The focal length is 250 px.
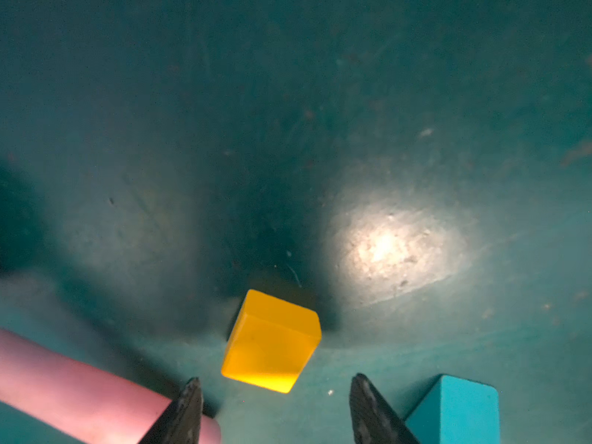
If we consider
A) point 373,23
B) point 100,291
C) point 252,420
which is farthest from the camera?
point 252,420

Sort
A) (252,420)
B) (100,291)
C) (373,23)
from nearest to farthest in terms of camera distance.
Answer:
(373,23) < (100,291) < (252,420)

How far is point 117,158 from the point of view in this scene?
0.244 ft

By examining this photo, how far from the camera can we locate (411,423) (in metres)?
0.12

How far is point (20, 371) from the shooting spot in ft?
0.25

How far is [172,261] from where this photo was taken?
8.7 cm

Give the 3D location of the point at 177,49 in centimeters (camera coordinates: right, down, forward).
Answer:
(-3.1, -4.2, 6.7)

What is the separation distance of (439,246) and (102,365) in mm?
150

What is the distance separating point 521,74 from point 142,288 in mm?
133

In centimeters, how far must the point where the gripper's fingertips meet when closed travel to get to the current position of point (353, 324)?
3.9

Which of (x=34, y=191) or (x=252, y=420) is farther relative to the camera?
(x=252, y=420)

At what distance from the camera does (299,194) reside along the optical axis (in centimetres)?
8.1

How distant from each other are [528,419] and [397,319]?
0.10 meters

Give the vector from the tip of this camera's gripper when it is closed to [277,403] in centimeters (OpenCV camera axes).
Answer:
(-0.1, 2.5, 2.7)

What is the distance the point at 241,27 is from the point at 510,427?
19.8 cm

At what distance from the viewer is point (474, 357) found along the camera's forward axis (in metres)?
0.11

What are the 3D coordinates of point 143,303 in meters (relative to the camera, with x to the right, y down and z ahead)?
(-0.062, 0.031, 0.093)

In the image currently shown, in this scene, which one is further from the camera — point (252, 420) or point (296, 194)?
point (252, 420)

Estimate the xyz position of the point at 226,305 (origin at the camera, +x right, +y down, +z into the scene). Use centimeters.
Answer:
(-2.8, 3.1, 9.5)

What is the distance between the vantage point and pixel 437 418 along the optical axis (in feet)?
0.35

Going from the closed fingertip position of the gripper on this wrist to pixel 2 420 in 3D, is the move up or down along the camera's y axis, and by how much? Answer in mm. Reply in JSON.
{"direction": "down", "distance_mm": 44}

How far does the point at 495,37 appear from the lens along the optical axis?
0.07 meters

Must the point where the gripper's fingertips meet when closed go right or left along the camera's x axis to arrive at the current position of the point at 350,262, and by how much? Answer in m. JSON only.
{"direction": "right", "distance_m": 0.028}

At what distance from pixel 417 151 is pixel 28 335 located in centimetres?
16.8

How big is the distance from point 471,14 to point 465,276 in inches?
2.86

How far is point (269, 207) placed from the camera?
0.08m

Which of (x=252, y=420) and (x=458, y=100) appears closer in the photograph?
(x=458, y=100)
